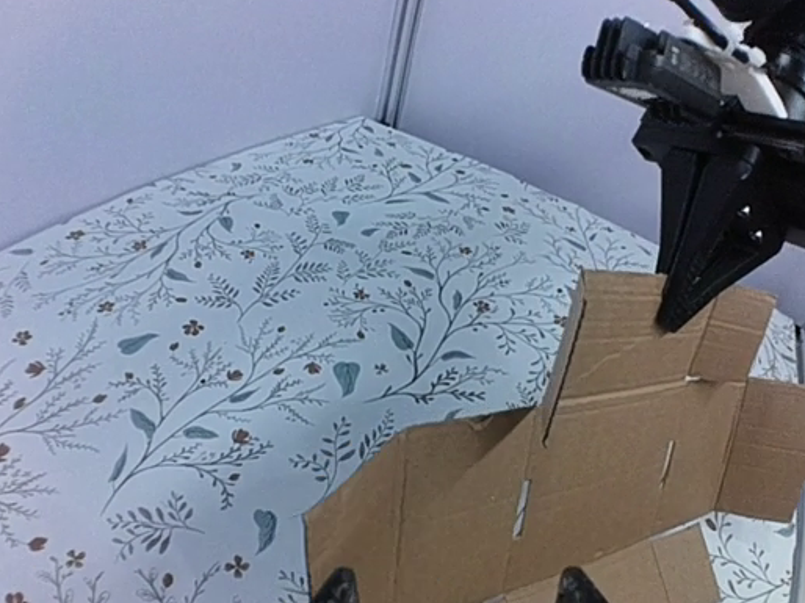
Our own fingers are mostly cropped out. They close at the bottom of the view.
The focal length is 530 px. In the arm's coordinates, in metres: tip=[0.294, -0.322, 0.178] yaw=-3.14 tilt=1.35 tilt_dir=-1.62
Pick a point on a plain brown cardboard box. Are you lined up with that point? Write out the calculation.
Plain brown cardboard box: at (652, 433)
Where the gripper would land if lowered vertically: below the picture
Gap right in the picture ≈ 0.120 m
Gap up in the picture ≈ 0.128 m
Picture right, in the arm's axes = (cos(yaw), sin(yaw)) = (cos(-3.14), sin(-3.14)) = (-1.000, -0.002)
Picture up, in the arm's axes = (-sin(yaw), cos(yaw)) = (0.002, -1.000)
Move = gap right × picture right + gap up × picture up = 0.120 × (-1.000, -0.002) + 0.128 × (0.002, -1.000) = (-0.120, -0.128) m
Goal = tip + move = (0.294, -0.322) + (-0.120, -0.128) = (0.174, -0.450) m
Distance to move = √((-0.120)² + (-0.128)²) = 0.175 m
Lined up (within 0.02 m)? 0.175 ≥ 0.02, so no
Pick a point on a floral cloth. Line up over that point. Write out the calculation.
Floral cloth: at (188, 357)
Where the gripper would land if lowered vertically: below the picture
Gap right in the picture ≈ -0.158 m
Gap up in the picture ≈ 0.215 m
Picture right, in the arm's axes = (cos(yaw), sin(yaw)) = (cos(-3.14), sin(-3.14)) = (-1.000, -0.002)
Picture up, in the arm's axes = (-sin(yaw), cos(yaw)) = (0.002, -1.000)
Move = gap right × picture right + gap up × picture up = -0.158 × (-1.000, -0.002) + 0.215 × (0.002, -1.000) = (0.158, -0.215) m
Goal = tip + move = (0.294, -0.322) + (0.158, -0.215) = (0.452, -0.537) m
Distance to move = √(0.158² + (-0.215)²) = 0.267 m
Lined up to begin with (within 0.02 m)? 0.267 ≥ 0.02, so no
